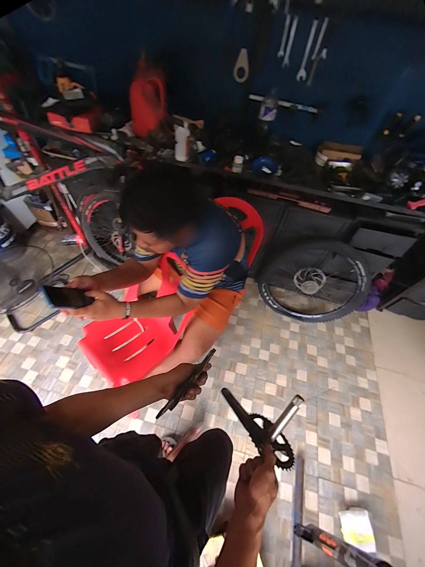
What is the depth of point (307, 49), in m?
1.006
